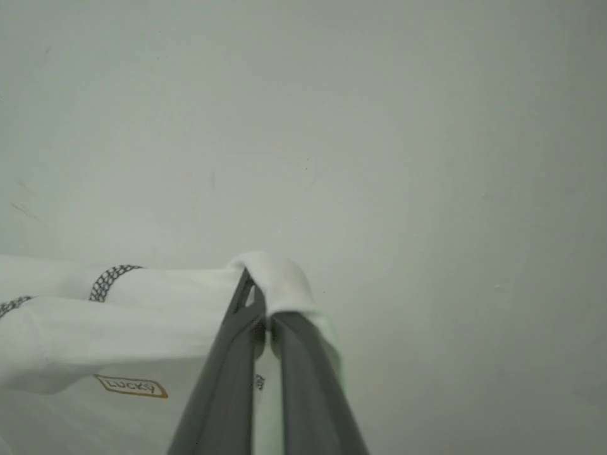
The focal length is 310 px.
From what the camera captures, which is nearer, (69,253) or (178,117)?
(178,117)

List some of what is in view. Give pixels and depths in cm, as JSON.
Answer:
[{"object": "garment", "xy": [57, 316], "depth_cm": 13.6}]

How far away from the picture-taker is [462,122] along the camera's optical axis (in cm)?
16.1

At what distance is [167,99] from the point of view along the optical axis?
17.9 cm

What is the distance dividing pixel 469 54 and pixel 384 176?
0.068 meters

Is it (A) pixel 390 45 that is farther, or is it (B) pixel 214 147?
(B) pixel 214 147

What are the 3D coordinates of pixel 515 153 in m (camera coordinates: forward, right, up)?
(0.163, 0.104, 0.036)

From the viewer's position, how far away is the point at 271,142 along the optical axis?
0.178m

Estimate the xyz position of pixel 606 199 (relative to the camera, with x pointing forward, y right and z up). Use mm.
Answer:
(163, 150, 14)

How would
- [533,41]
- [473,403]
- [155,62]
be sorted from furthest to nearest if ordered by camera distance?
[473,403]
[155,62]
[533,41]

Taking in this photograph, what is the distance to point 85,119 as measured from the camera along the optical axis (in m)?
0.190

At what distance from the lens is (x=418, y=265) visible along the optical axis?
0.188 m

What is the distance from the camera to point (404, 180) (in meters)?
0.174

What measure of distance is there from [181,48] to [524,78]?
0.176 meters

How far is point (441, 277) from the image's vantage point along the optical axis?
188 millimetres

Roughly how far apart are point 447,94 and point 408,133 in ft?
0.081

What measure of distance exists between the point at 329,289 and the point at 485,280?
0.088 metres

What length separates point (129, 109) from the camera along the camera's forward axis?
184 mm
